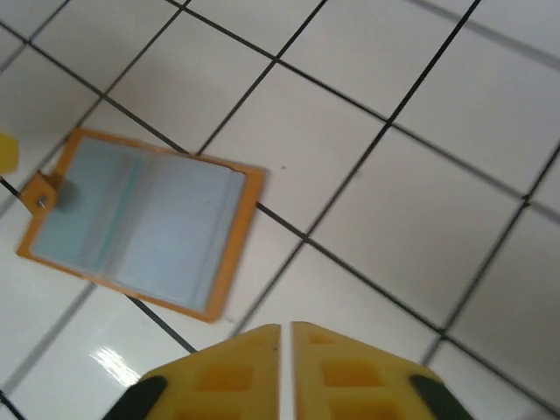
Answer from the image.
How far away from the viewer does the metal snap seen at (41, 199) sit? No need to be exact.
9 in
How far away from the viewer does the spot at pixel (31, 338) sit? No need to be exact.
9 in
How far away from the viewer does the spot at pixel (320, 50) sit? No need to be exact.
10 in
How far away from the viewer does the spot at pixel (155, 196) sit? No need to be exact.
9 in
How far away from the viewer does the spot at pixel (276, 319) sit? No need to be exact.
8 in
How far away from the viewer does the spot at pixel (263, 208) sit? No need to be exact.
9 in
